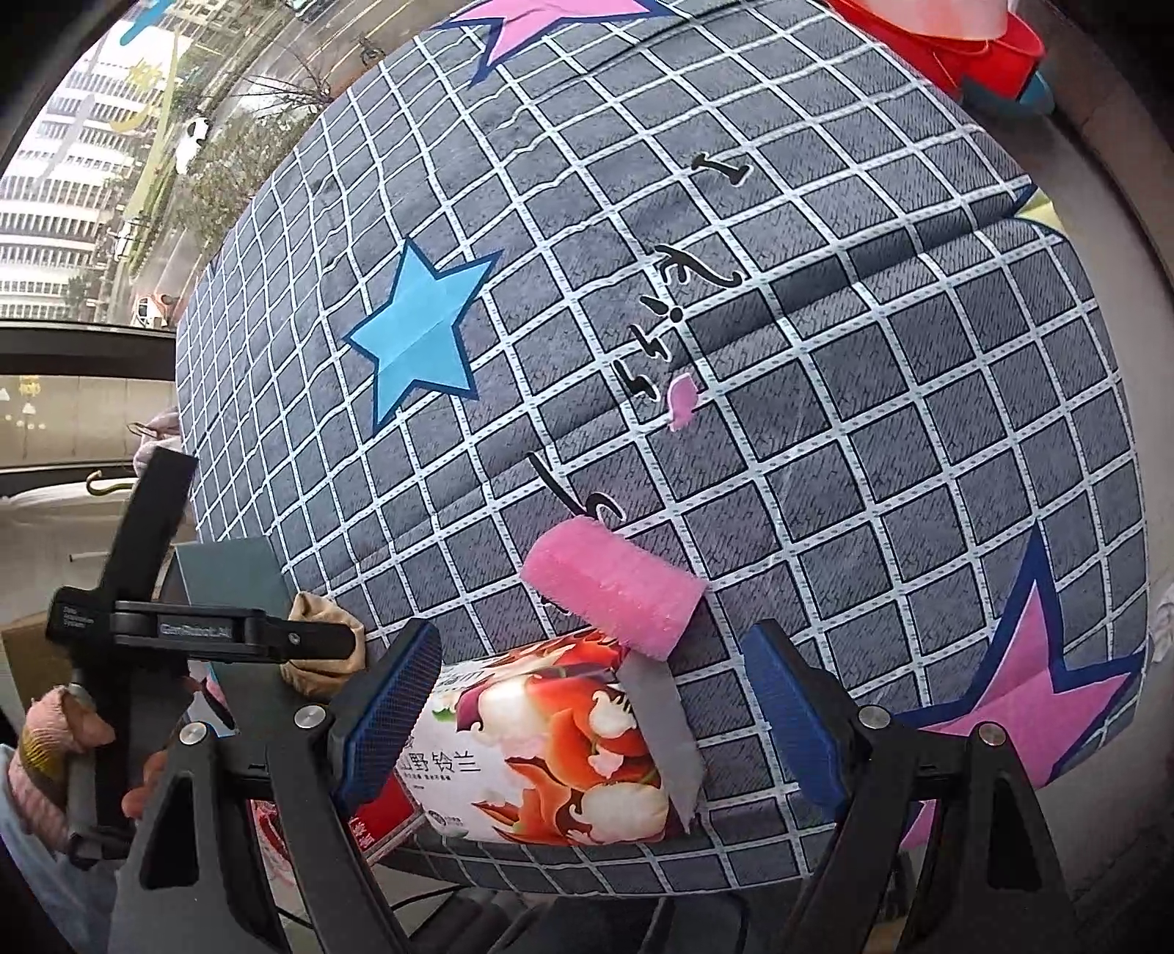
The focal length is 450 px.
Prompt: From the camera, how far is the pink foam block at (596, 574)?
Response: 6.9 inches

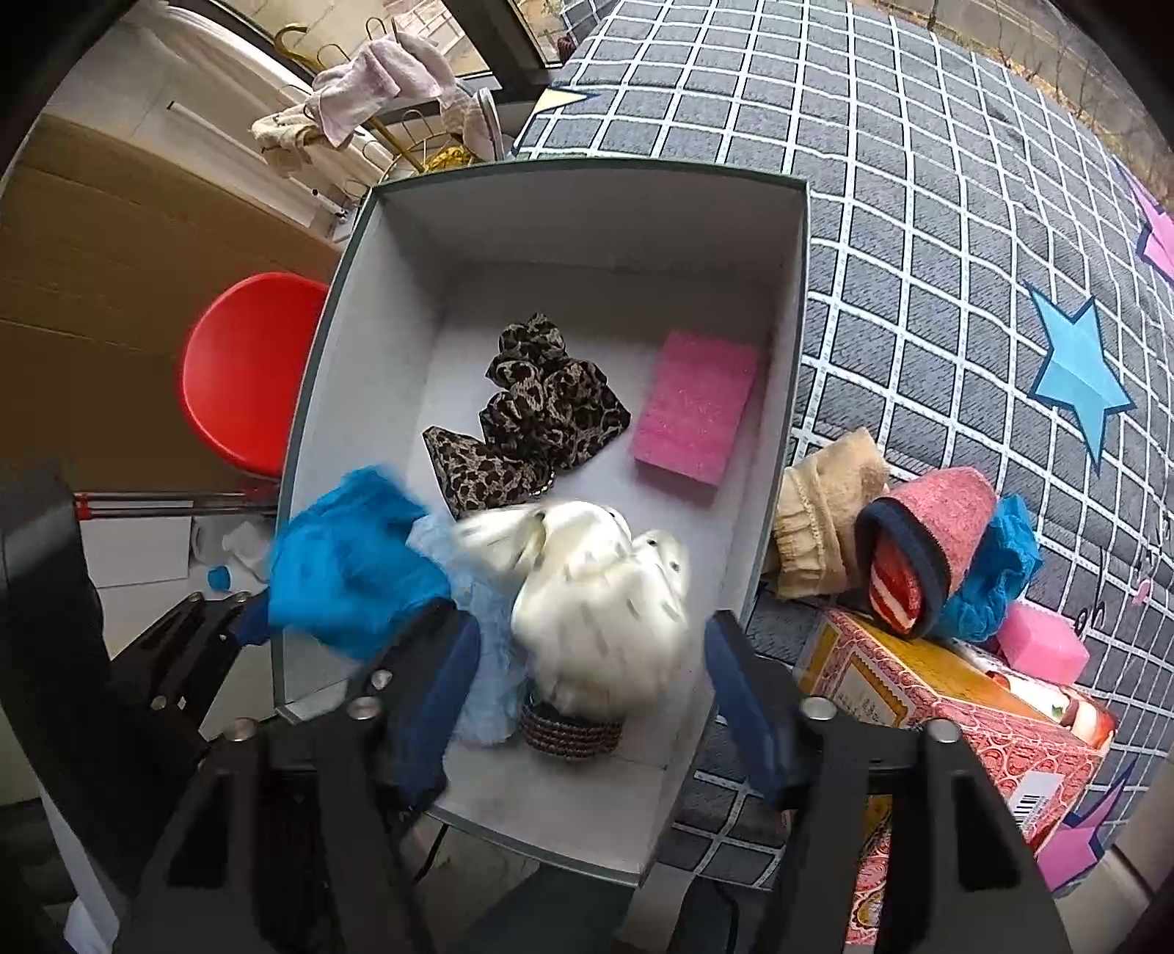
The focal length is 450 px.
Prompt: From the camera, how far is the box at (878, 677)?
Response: 4.6 inches

